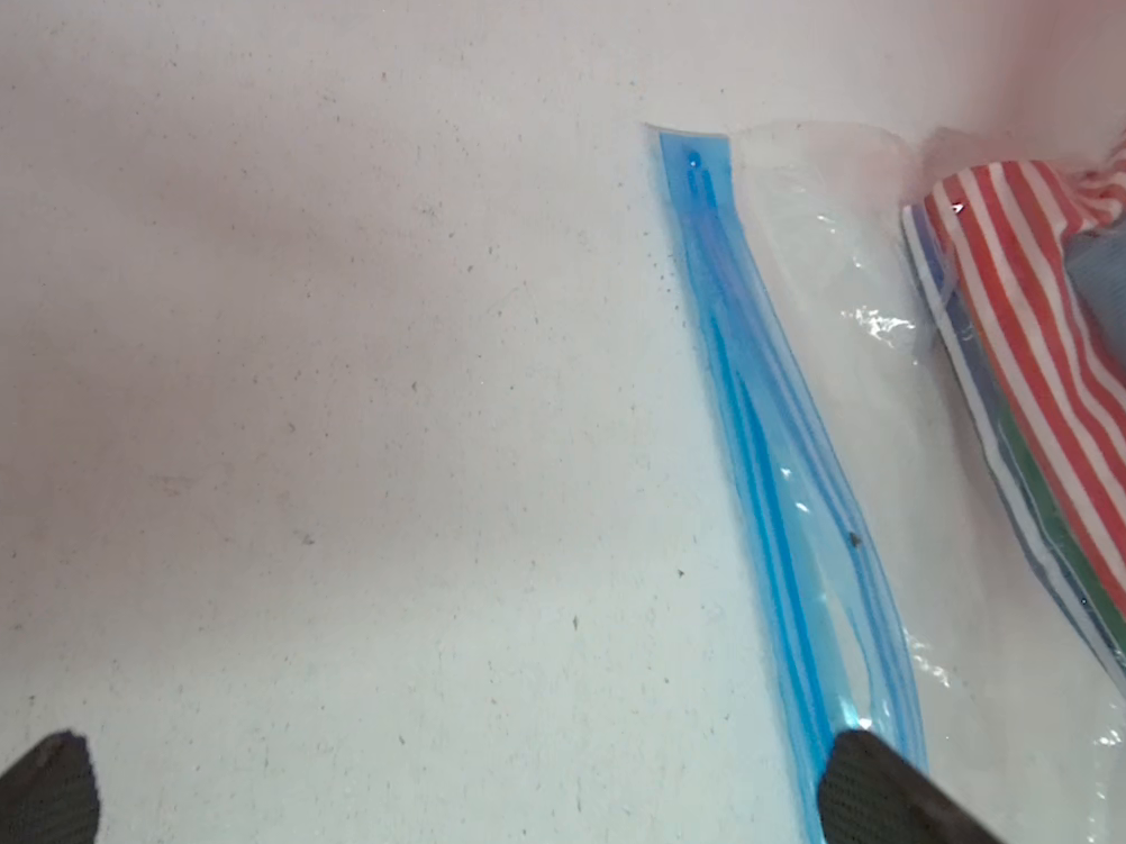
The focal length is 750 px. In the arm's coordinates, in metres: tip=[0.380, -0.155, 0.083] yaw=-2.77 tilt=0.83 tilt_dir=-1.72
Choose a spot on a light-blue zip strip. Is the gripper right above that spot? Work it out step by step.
Light-blue zip strip: at (826, 591)
Going straight down, the gripper lands at: (295, 688)
Error right in the image ≈ 0.160 m
Error up in the image ≈ 0.013 m
Image right, in the arm's axes = (cos(yaw), sin(yaw)) = (cos(-2.77), sin(-2.77)) = (-0.932, -0.363)
Image up, in the arm's axes = (-sin(yaw), cos(yaw)) = (0.363, -0.932)
Move = error right × image right + error up × image up = 0.160 × (-0.932, -0.363) + 0.013 × (0.363, -0.932) = (-0.144, -0.070) m
Goal = tip + move = (0.380, -0.155) + (-0.144, -0.070) = (0.236, -0.225) m
Distance to move = √((-0.144)² + (-0.070)²) = 0.160 m
Lined up (within 0.02 m)? 0.160 ≥ 0.02, so no
